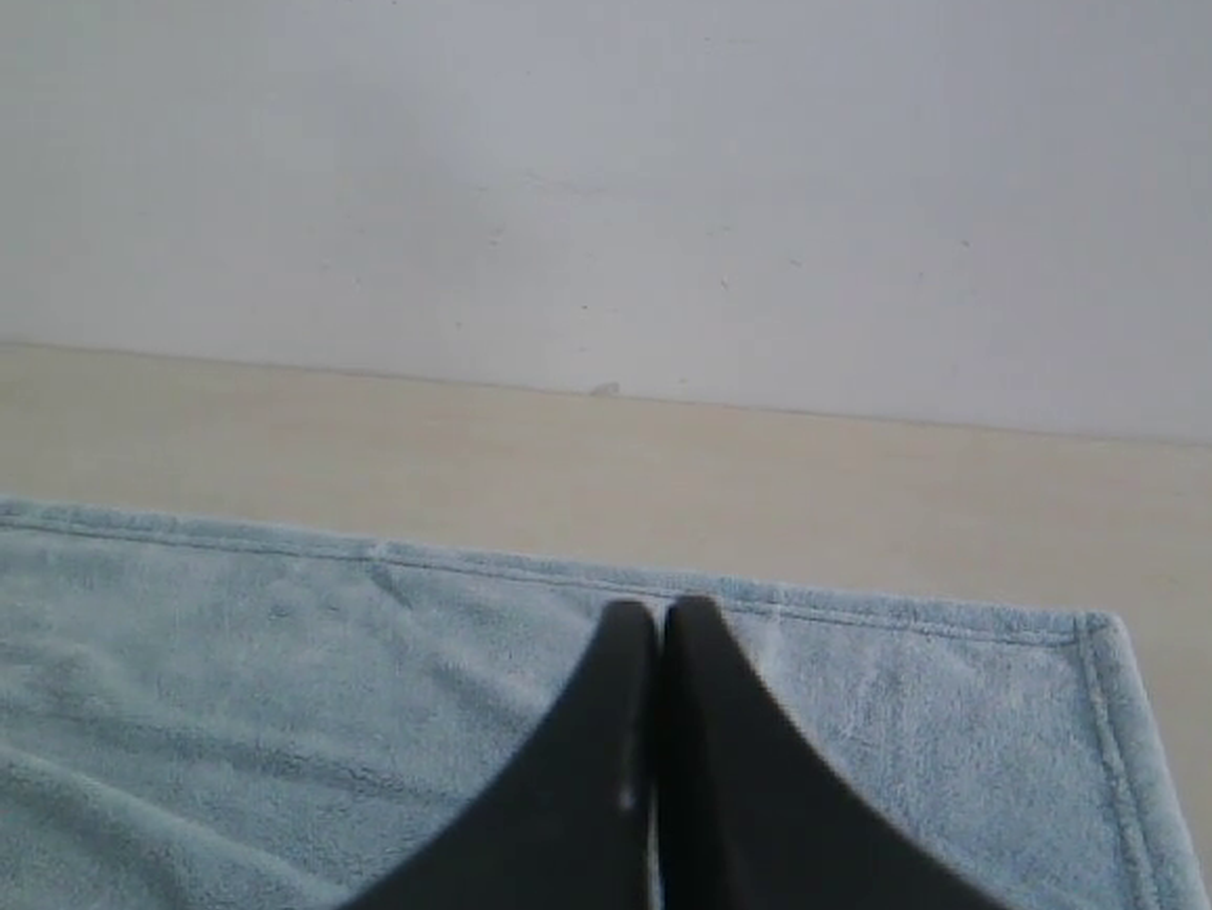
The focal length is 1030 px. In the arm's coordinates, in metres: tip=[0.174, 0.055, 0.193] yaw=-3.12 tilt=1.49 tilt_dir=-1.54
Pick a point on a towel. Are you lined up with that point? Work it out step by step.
Towel: pixel (254, 711)
Spot straight below the gripper: below the picture
Gap right in the picture ~ -0.175 m
Gap up in the picture ~ 0.236 m
Picture right, in the arm's axes = (cos(yaw), sin(yaw)) = (cos(-3.12), sin(-3.12)) = (-1.000, -0.022)
Picture up, in the arm's axes = (-sin(yaw), cos(yaw)) = (0.022, -1.000)
Move = gap right * picture right + gap up * picture up = -0.175 * (-1.000, -0.022) + 0.236 * (0.022, -1.000) = (0.180, -0.232) m
Target = tip + move = (0.174, 0.055) + (0.180, -0.232) = (0.354, -0.177) m
Distance to move = sqrt(0.180**2 + (-0.232)**2) = 0.294 m
Lined up (within 0.02 m)? 0.294 >= 0.02, so no
